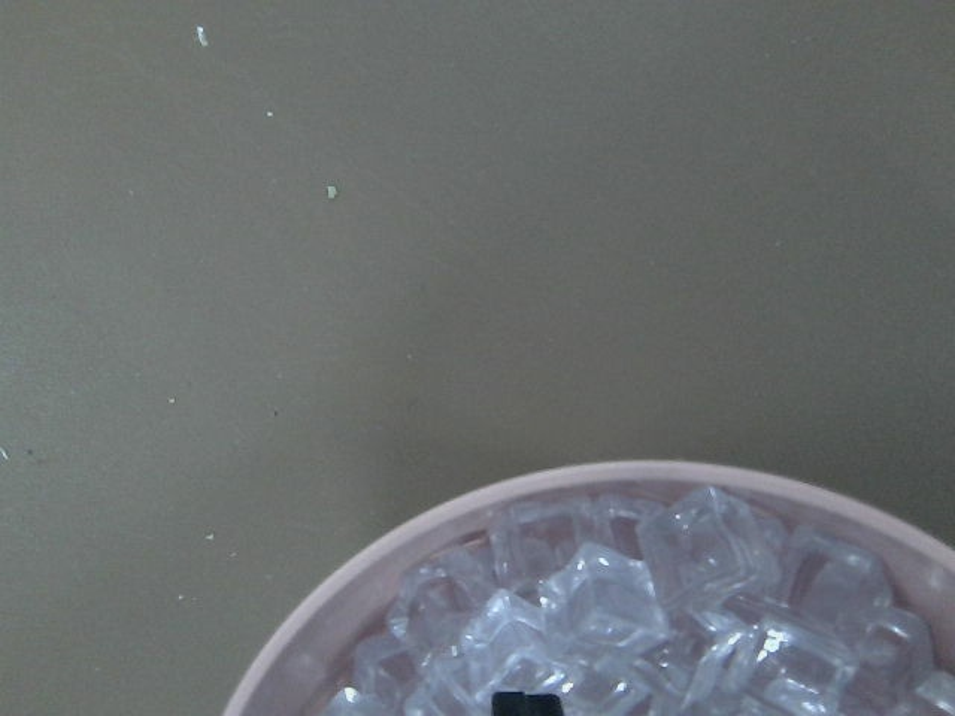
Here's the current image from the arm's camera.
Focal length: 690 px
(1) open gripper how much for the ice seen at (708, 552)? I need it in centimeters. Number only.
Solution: 2.9
